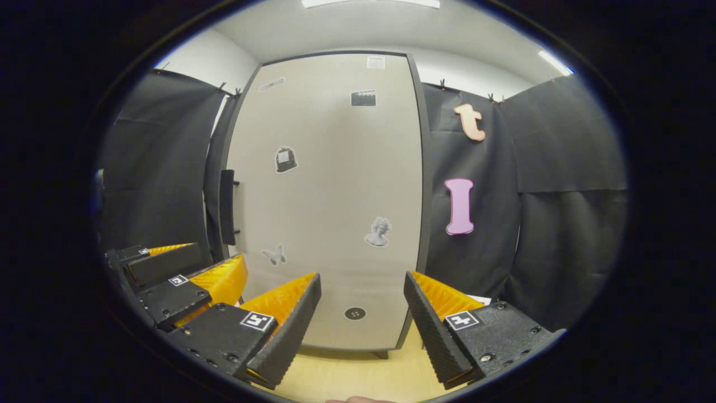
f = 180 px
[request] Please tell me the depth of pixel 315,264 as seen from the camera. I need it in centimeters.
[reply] 23.7 cm.
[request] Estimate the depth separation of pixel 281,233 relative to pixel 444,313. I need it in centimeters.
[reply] 16.1 cm.
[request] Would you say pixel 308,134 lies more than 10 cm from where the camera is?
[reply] Yes.
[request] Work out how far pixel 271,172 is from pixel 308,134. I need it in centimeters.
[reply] 8.2 cm.
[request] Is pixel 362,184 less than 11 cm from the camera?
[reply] No.
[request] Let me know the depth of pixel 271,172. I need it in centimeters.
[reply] 23.6 cm.
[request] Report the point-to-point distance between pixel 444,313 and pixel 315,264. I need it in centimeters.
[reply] 19.6 cm.
